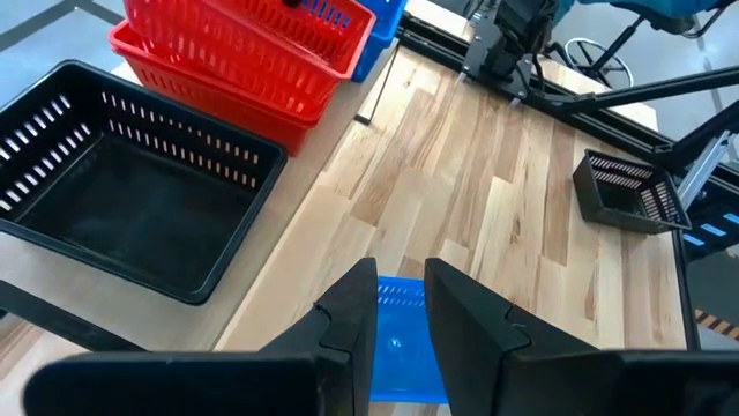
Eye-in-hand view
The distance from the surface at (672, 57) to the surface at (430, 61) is 306 cm.
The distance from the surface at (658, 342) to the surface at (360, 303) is 60 cm.
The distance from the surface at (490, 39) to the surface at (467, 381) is 77 cm.
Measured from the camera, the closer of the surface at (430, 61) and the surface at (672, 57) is the surface at (430, 61).
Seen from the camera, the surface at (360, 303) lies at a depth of 8 cm.
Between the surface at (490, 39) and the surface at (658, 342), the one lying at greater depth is the surface at (490, 39).
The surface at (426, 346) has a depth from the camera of 42 cm.
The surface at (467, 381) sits 7 cm from the camera.
